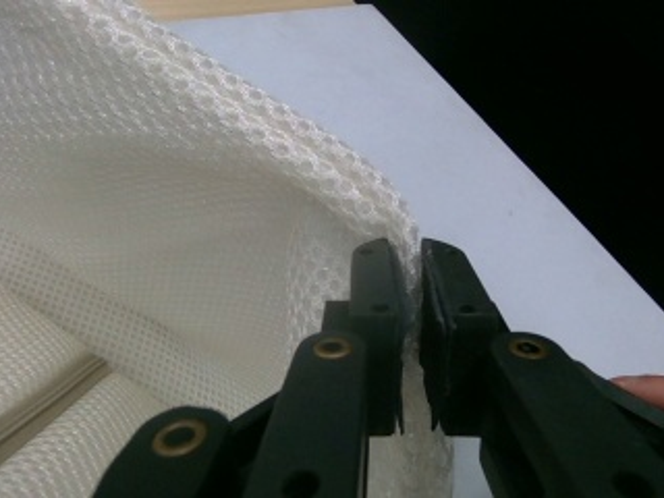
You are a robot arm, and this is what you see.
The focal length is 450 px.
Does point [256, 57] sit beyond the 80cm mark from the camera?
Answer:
Nope
